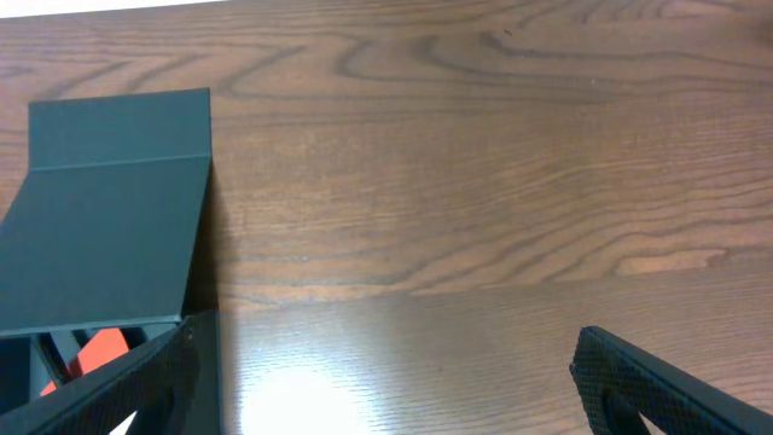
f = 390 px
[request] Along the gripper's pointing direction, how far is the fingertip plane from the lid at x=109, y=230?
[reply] 26.9 centimeters
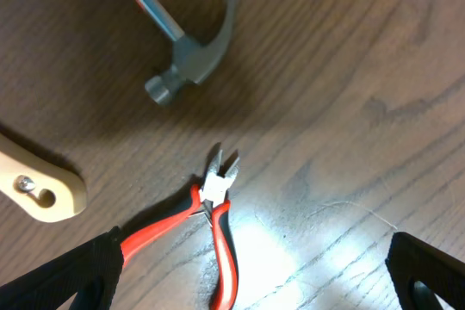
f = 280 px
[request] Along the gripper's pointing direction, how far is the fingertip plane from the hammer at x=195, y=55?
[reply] 7.9 centimeters
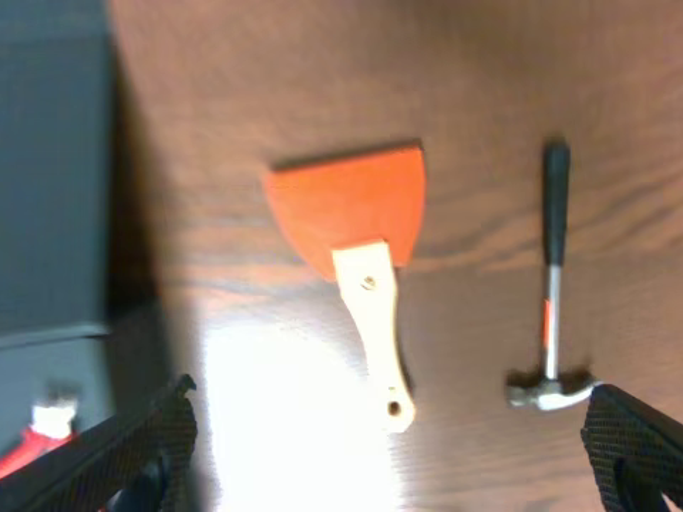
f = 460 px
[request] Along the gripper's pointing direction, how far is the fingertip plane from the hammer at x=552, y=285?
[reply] 20.7 centimeters
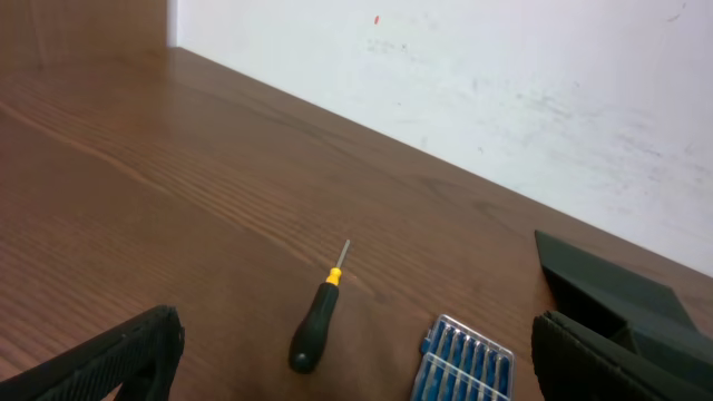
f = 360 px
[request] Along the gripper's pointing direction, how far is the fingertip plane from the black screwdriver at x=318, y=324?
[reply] 12.9 centimeters
